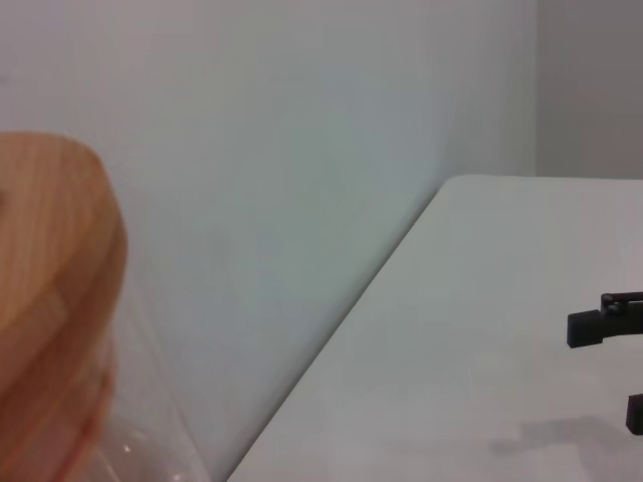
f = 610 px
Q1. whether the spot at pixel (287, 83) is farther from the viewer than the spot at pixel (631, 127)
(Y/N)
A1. N

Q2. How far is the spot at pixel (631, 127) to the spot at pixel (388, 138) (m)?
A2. 0.63 metres

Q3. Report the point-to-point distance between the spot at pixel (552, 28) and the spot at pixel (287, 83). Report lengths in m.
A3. 0.74 metres

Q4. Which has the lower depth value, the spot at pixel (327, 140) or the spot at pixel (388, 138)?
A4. The spot at pixel (327, 140)

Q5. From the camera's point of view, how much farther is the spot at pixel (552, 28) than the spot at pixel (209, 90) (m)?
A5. 0.64 metres

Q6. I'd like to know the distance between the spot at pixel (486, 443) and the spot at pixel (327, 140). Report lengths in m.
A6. 0.27 metres

